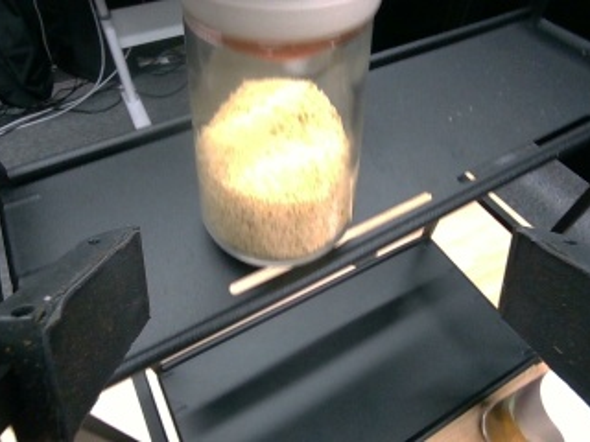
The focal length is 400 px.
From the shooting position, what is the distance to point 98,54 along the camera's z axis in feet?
5.900

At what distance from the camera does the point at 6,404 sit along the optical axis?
0.191 ft

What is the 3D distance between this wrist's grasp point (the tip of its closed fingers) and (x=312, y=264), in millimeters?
73

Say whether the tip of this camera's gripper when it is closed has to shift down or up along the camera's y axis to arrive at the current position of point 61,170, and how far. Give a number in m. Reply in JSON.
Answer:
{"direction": "up", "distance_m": 0.036}

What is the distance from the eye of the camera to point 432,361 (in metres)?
0.430

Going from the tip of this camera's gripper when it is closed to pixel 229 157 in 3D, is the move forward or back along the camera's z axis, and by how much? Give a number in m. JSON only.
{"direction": "forward", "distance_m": 0.041}

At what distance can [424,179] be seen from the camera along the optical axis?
225 mm

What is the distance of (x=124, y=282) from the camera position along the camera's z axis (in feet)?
0.273

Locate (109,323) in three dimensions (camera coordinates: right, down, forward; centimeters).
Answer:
(-3.7, 2.0, 7.8)

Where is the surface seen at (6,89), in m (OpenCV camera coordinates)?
(-1.235, -0.564, 1.660)

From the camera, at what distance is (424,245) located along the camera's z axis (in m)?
0.524

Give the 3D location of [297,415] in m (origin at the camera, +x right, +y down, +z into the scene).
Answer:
(0.002, 0.192, 0.393)

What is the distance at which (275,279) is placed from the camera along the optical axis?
0.182m

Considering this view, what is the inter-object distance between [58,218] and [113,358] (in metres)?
0.153

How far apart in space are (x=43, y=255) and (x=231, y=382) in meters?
0.273

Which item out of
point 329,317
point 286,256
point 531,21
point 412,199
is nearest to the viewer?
point 286,256

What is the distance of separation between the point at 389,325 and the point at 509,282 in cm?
37.9

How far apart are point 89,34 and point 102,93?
0.253 m

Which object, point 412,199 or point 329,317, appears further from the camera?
point 329,317

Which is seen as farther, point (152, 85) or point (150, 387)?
point (152, 85)

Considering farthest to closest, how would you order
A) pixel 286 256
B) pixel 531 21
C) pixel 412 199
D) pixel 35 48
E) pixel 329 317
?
pixel 35 48
pixel 329 317
pixel 531 21
pixel 412 199
pixel 286 256

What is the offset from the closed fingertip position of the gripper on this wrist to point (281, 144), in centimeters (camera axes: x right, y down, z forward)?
(-1.1, -3.6, 3.6)

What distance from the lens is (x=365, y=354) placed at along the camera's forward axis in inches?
17.00

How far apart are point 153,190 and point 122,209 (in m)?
0.019

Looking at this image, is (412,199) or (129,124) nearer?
(412,199)

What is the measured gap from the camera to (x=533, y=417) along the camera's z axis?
1.029 feet

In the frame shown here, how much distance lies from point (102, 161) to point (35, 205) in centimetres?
4.3
